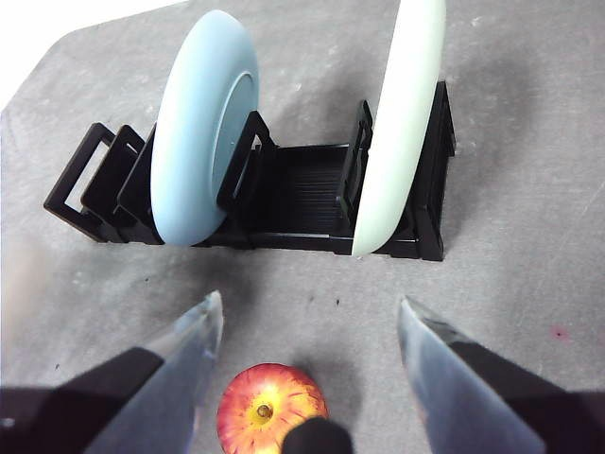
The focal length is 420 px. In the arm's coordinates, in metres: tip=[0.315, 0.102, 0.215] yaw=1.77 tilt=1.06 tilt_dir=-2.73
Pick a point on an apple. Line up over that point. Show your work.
Apple: pixel (269, 399)
Going straight down, the gripper lands at: (409, 439)
Gap right in the image ≈ -0.077 m
Gap up in the image ≈ 0.016 m
Image right, in the arm's axes = (cos(yaw), sin(yaw)) = (cos(1.77), sin(1.77)) = (-0.198, 0.980)
Image up, in the arm's axes = (-sin(yaw), cos(yaw)) = (-0.980, -0.198)
Move = gap right × image right + gap up × image up = -0.077 × (-0.198, 0.980) + 0.016 × (-0.980, -0.198) = (0.000, -0.079) m
Target = tip + move = (0.315, 0.102) + (0.000, -0.079) = (0.315, 0.023) m
Length of the move = √(0.000² + (-0.079)²) = 0.079 m
Lined up already (within 0.02 m)? 0.079 ≥ 0.02, so no
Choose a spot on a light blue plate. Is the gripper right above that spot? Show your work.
Light blue plate: pixel (211, 95)
Going straight down, the gripper lands at: (409, 439)
Gap right in the image ≈ -0.085 m
Gap up in the image ≈ 0.186 m
Image right, in the arm's axes = (cos(yaw), sin(yaw)) = (cos(1.77), sin(1.77)) = (-0.198, 0.980)
Image up, in the arm's axes = (-sin(yaw), cos(yaw)) = (-0.980, -0.198)
Move = gap right × image right + gap up × image up = -0.085 × (-0.198, 0.980) + 0.186 × (-0.980, -0.198) = (-0.165, -0.120) m
Target = tip + move = (0.315, 0.102) + (-0.165, -0.120) = (0.150, -0.018) m
Length of the move = √((-0.165)² + (-0.120)²) = 0.204 m
Lined up (within 0.02 m)? 0.204 ≥ 0.02, so no
